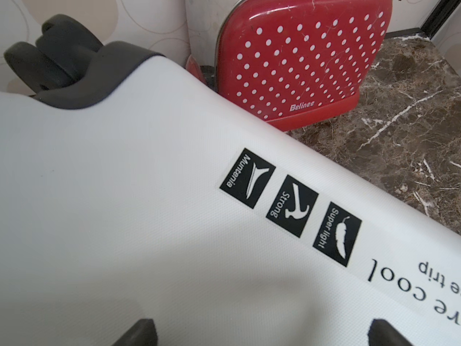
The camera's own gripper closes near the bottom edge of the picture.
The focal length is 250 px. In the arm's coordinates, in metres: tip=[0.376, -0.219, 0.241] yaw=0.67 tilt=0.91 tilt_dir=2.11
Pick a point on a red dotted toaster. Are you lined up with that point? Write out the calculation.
Red dotted toaster: at (288, 35)
Where the gripper would land if it went straight down: (255, 330)
Offset right in the picture ≈ 0.041 m
Offset up in the picture ≈ 0.269 m
Picture right, in the arm's axes = (cos(yaw), sin(yaw)) = (cos(0.67), sin(0.67)) = (0.784, 0.621)
Picture up, in the arm's axes = (-sin(yaw), cos(yaw)) = (-0.621, 0.784)
Move = offset right * picture right + offset up * picture up = 0.041 * (0.784, 0.621) + 0.269 * (-0.621, 0.784) = (-0.135, 0.236) m
Goal = tip + move = (0.376, -0.219) + (-0.135, 0.236) = (0.241, 0.017) m
Distance to move = sqrt((-0.135)^2 + 0.236^2) = 0.272 m
Lined up (within 0.02 m)? 0.272 >= 0.02, so no
